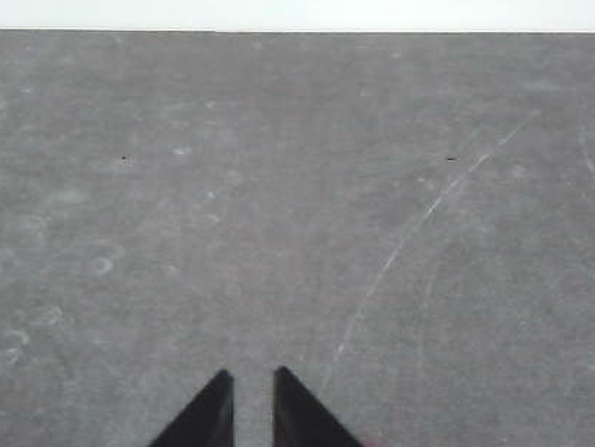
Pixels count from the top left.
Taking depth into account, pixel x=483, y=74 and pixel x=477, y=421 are 420mm apart.
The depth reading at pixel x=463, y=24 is 705mm.
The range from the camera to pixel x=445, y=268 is 358mm.
